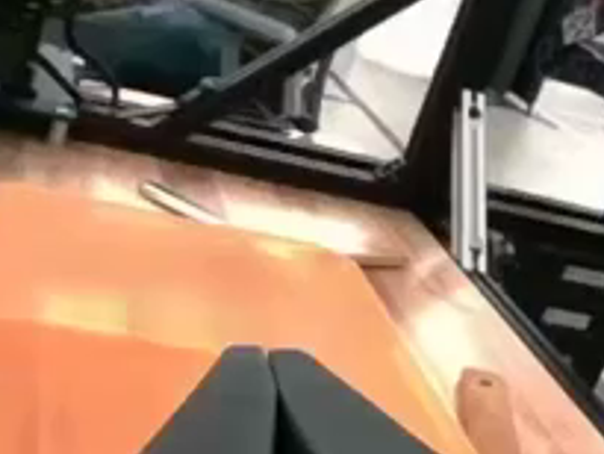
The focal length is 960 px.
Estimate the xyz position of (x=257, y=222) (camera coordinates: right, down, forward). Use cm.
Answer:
(-3.6, -0.3, 73.9)

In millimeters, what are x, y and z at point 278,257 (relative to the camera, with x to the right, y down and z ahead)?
(-14, 16, 505)

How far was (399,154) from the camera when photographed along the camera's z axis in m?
0.91

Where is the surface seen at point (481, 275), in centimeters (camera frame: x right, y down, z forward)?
(13.7, 3.8, 76.9)

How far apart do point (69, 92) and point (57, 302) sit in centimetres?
31.2

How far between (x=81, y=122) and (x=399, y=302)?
0.969ft

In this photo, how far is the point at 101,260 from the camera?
19.23 inches

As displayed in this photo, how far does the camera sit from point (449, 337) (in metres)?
0.65

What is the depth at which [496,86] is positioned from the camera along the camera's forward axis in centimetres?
86.0

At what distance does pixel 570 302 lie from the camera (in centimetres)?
91.0

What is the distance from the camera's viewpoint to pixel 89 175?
71.6 cm

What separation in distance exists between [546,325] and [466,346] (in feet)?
0.96

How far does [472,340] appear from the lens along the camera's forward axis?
2.161ft

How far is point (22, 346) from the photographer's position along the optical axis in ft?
1.46

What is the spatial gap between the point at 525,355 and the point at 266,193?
10.23 inches

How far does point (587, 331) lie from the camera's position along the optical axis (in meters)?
0.93
